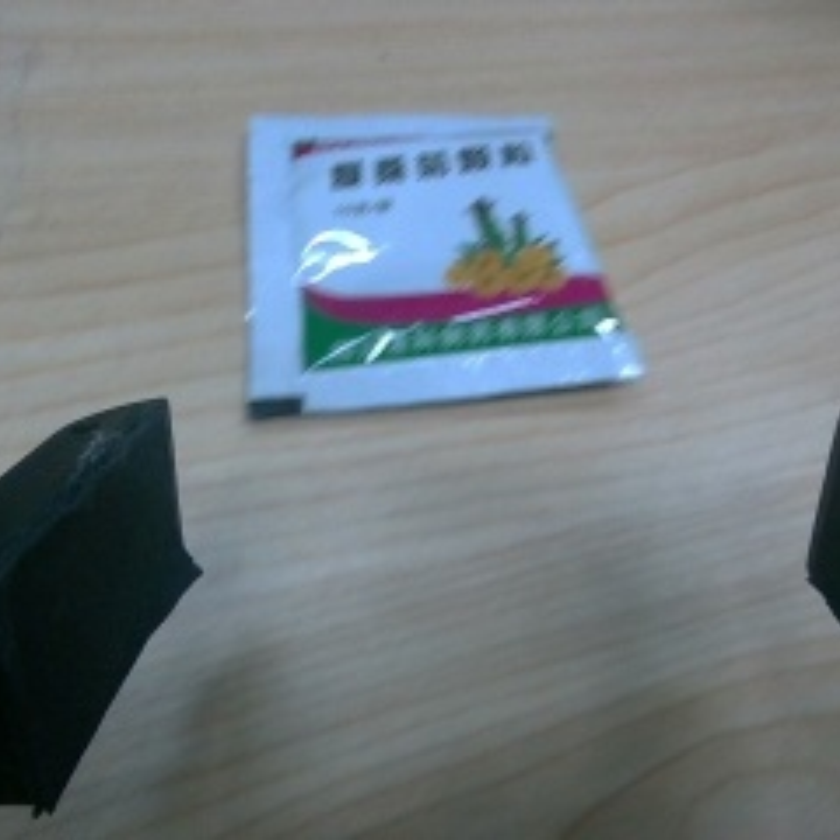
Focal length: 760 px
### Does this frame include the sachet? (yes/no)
yes

